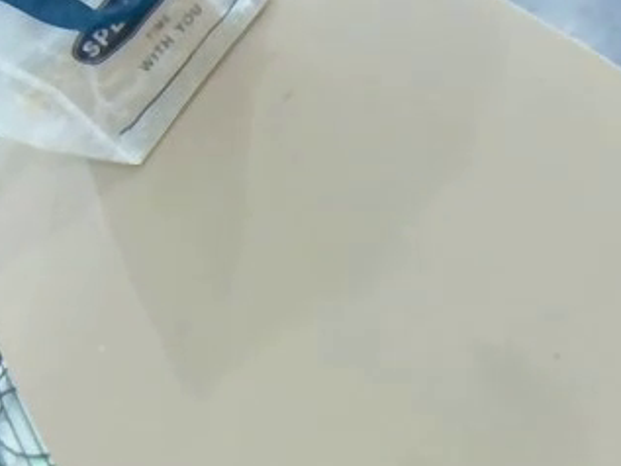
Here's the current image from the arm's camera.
<question>Which one's further back, the point at (24, 165) or the point at (93, 357)?</question>
<answer>point at (24, 165)</answer>
<question>When you look at this picture and think about how far things are from the camera, which would you say is nearer, the point at (108, 394) or the point at (277, 449)?</question>
<answer>point at (277, 449)</answer>
<question>Give me the range from the camera to the point at (396, 188). Answer in millimeters. Leave out the unit.</question>
<answer>575</answer>
<question>Checking: how far is the point at (457, 355) from the point at (277, 449) in millimeters? Leave out the unit.</question>
<answer>154</answer>
<question>Quick one: depth of the point at (457, 355) in millimeters? Leave out the unit.</question>
<answer>490</answer>
<question>What distance is the point at (379, 396) from the camera at in millimeters? Leave out the unit.</question>
<answer>502</answer>
